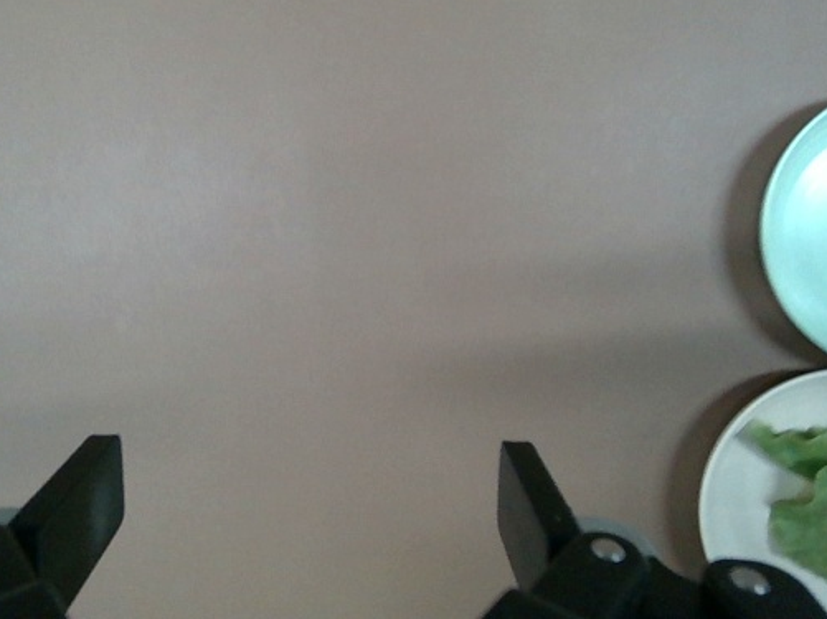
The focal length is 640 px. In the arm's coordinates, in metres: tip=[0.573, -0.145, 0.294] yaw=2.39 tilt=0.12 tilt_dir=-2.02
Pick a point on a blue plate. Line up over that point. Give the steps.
Blue plate: at (817, 213)
Where the gripper would land: (353, 325)
Offset right in the picture ≈ 0.326 m
Offset up in the picture ≈ 0.073 m
Picture right, in the arm's axes = (cos(yaw), sin(yaw)) = (cos(2.39), sin(2.39)) = (-0.731, 0.683)
Picture up, in the arm's axes = (-sin(yaw), cos(yaw)) = (-0.683, -0.731)
Move = offset right × picture right + offset up × picture up = 0.326 × (-0.731, 0.683) + 0.073 × (-0.683, -0.731) = (-0.288, 0.169) m
New position = tip + move = (0.573, -0.145) + (-0.288, 0.169) = (0.285, 0.024) m
Length of the move = √((-0.288)² + 0.169²) = 0.334 m
Lined up before the move (within 0.02 m)? 0.334 ≥ 0.02, so no
